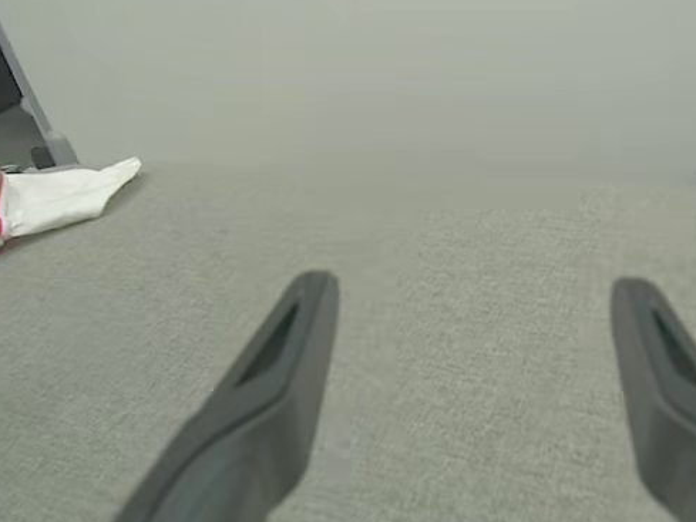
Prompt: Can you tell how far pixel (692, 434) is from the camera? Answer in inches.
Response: Roughly 2.8in.

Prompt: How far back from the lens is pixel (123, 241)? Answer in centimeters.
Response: It's about 46.2cm away.

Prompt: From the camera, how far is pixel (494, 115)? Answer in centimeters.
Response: About 71.3cm.

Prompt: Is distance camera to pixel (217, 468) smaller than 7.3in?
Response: Yes

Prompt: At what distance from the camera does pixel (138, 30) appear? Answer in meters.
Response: Roughly 0.937m from the viewpoint.

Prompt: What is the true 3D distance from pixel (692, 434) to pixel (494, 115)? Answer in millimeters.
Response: roughly 674mm

